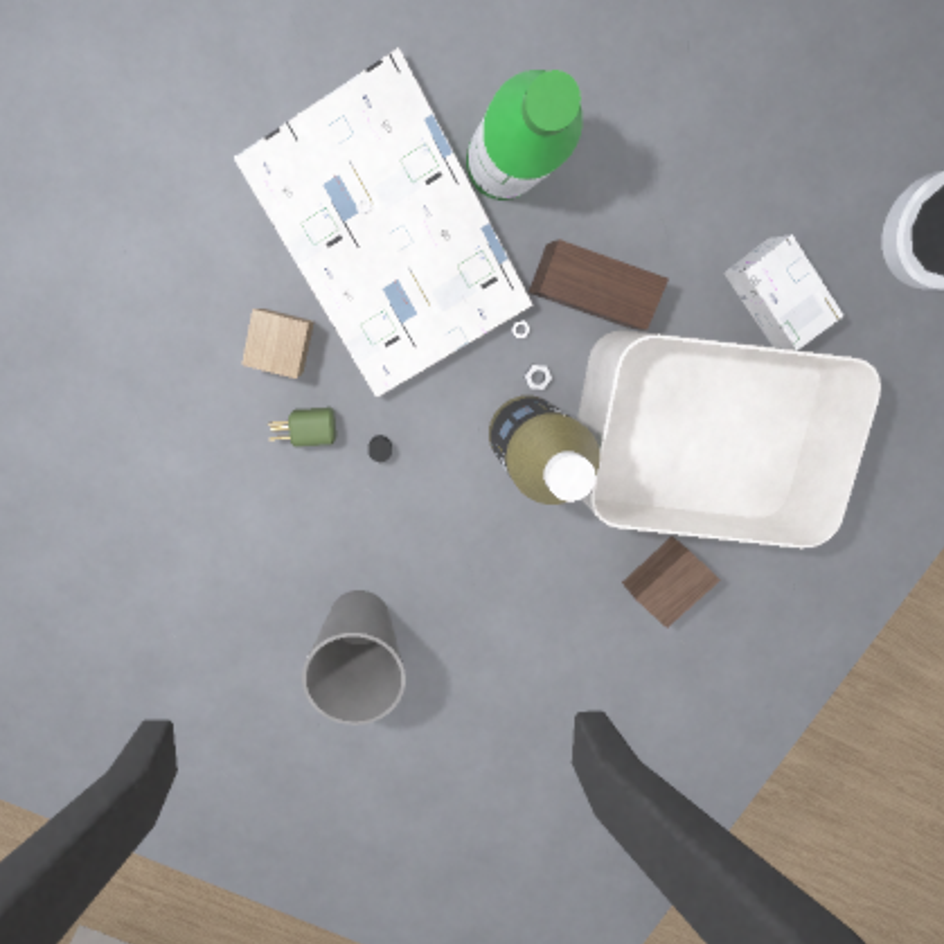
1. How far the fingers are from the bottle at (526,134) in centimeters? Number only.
36.2
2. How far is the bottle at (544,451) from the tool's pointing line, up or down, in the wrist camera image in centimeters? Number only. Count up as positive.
+1.2
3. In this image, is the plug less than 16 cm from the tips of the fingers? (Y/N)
N.
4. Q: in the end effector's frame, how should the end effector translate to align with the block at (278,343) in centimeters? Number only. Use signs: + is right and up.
-7.2, +7.7
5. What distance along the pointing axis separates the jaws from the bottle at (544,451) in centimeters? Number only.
29.7
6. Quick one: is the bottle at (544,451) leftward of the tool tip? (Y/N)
N.
